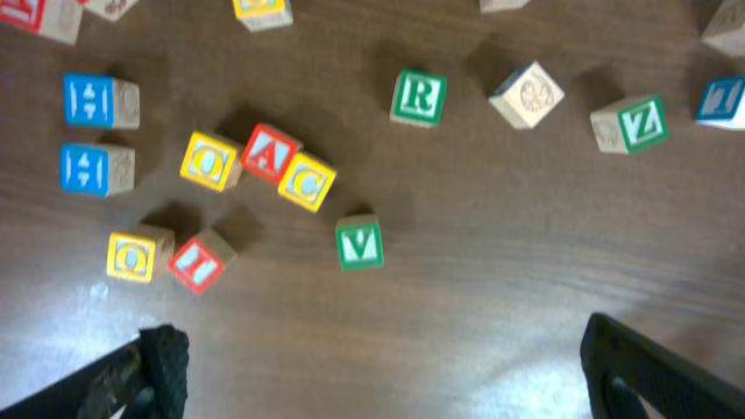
- The green-faced cube @ (420, 92) — depth?
[1] 0.244 metres [2] 0.349 metres
- [1]
- to point at the green-faced cube @ (420, 92) how must the gripper move in left right and up down
[1] right 0.031 metres, then up 0.033 metres [2] left 0.031 metres, then down 0.033 metres [3] left 0.031 metres, then up 0.033 metres [4] right 0.031 metres, then down 0.033 metres
- [1]
- How much farther forward along the approach axis is the plain cube @ (101, 98) than the fingertips?
[1] 0.173 metres [2] 0.309 metres
- [1]
- Looking at the image, does the blue cube @ (719, 114) sit to the right of the end effector?
[1] Yes [2] No
- [1]
- Could you tell me the side and height adjustment to line the gripper up with the plain cube @ (101, 98)?
[1] right 0.172 metres, then down 0.032 metres [2] left 0.172 metres, then down 0.032 metres [3] left 0.172 metres, then up 0.032 metres [4] right 0.172 metres, then up 0.032 metres
- [3]
